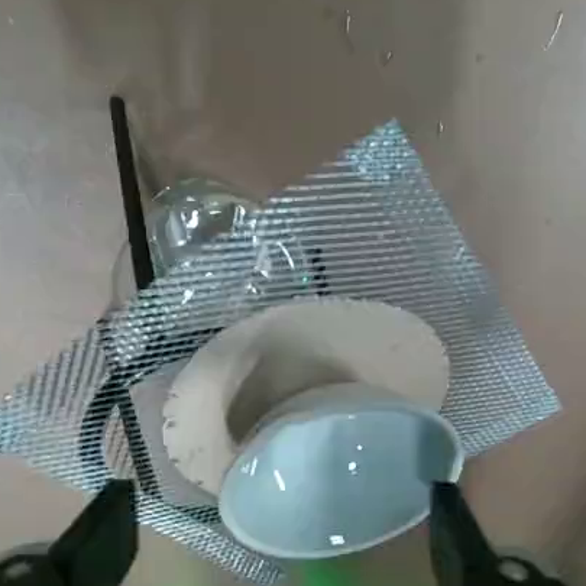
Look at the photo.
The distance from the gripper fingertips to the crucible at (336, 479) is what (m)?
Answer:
0.018 m
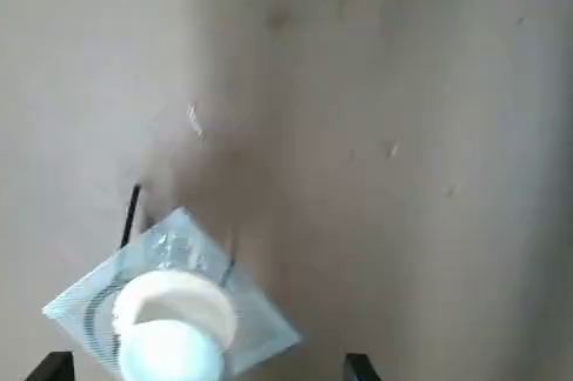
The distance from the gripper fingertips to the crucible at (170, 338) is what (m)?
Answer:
0.142 m
